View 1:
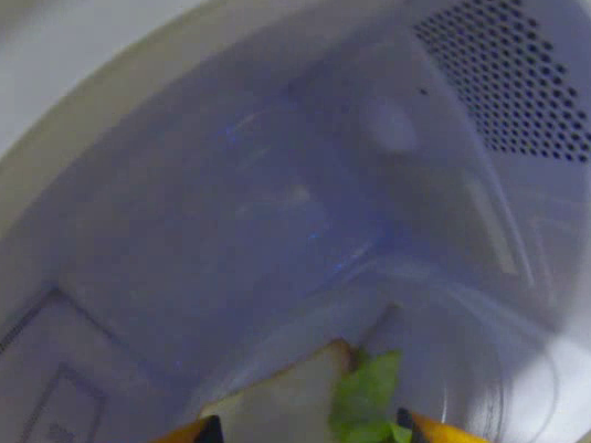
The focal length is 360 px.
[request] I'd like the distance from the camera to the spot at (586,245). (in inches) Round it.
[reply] approx. 3 inches
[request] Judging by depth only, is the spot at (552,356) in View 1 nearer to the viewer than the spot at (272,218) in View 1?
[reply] yes
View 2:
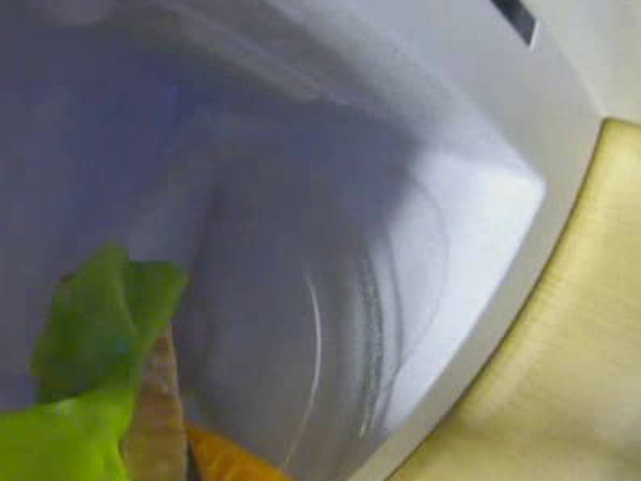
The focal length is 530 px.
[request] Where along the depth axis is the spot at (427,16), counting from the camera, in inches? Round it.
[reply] approx. 4 inches
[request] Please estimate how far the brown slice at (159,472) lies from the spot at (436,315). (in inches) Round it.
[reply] approx. 4 inches
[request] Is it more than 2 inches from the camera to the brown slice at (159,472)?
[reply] yes
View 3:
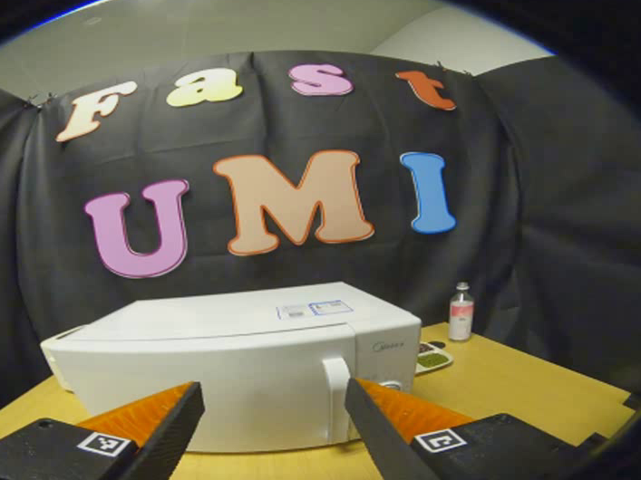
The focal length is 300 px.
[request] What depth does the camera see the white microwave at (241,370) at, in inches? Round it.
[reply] approx. 9 inches
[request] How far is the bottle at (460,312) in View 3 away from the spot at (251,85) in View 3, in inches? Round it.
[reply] approx. 34 inches
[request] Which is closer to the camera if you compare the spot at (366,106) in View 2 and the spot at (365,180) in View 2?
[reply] the spot at (366,106) in View 2
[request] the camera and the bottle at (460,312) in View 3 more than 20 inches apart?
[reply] yes
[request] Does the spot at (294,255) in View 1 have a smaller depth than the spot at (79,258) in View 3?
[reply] yes
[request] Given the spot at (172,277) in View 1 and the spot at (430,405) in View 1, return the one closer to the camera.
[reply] the spot at (430,405) in View 1
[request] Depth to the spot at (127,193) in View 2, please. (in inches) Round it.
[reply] approx. 11 inches
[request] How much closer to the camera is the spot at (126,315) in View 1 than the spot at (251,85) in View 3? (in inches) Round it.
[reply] 17 inches
